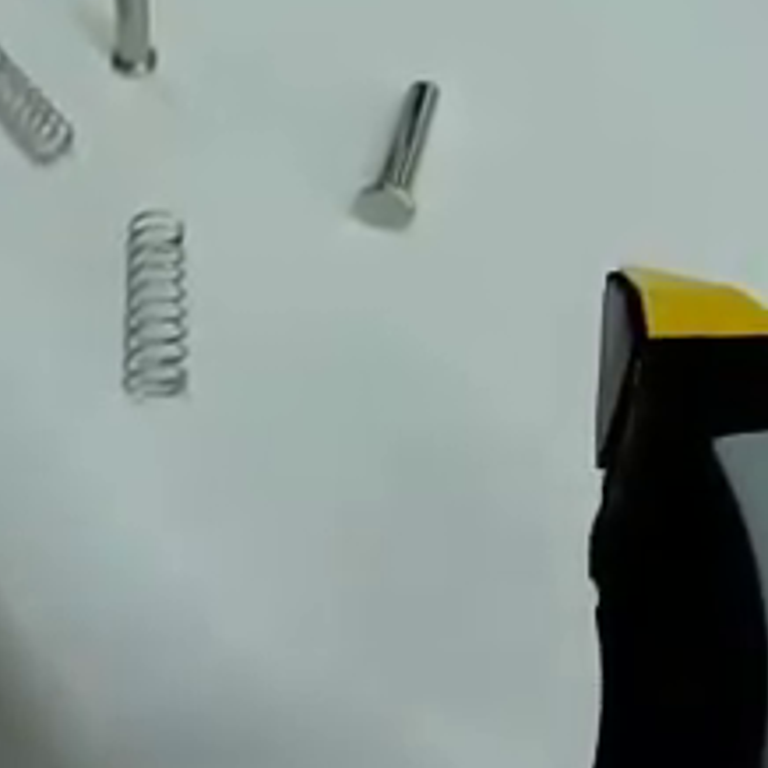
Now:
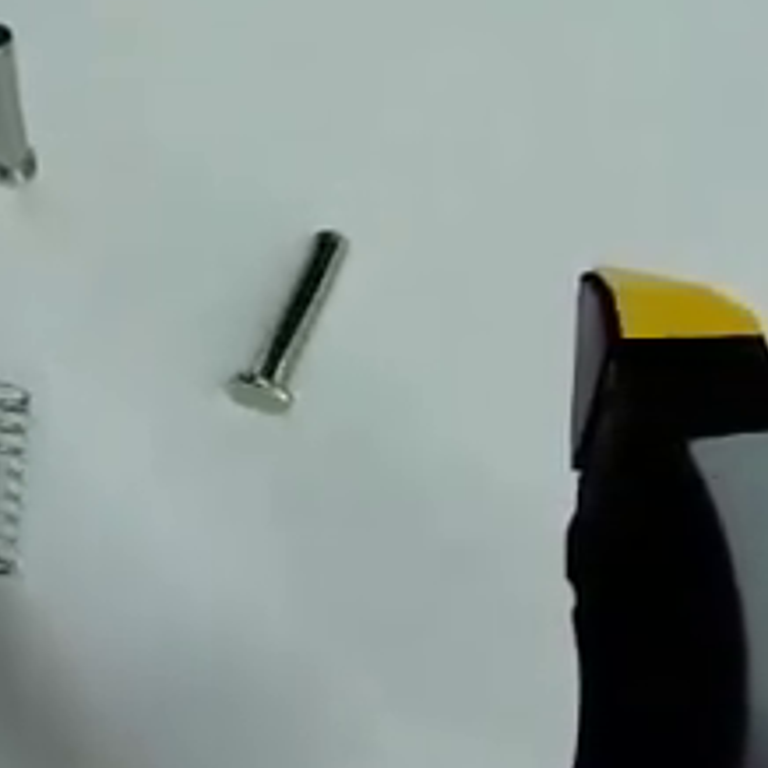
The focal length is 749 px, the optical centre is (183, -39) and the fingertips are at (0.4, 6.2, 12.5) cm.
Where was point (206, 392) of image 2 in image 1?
[336, 210]
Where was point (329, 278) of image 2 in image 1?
[428, 113]
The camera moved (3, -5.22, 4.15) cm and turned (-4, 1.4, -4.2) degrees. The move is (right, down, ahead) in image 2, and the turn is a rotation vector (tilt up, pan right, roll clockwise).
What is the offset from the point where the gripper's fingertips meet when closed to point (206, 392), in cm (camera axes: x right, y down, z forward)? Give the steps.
In image 1: (336, 210)
Lens distortion: too large to triangulate
Depth ≈ 17.7 cm
Right of the camera ≈ 0.6 cm
Down from the camera ≈ 11.6 cm
From the fingertips = (right, down, depth) - fingertips = (0.6, 11.6, 17.7) - (0.4, 6.2, 12.5) = (0.2, 5.4, 5.2) cm
Between the fingers? no
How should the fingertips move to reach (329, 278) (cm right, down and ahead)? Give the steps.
In image 1: (428, 113)
Lens distortion: too large to triangulate
Depth ≈ 20.3 cm
Right of the camera ≈ 4.3 cm
Down from the camera ≈ 9.3 cm
From the fingertips = (right, down, depth) - fingertips = (4.3, 9.3, 20.3) - (0.4, 6.2, 12.5) = (3.9, 3.1, 7.8) cm
Between the fingers? no
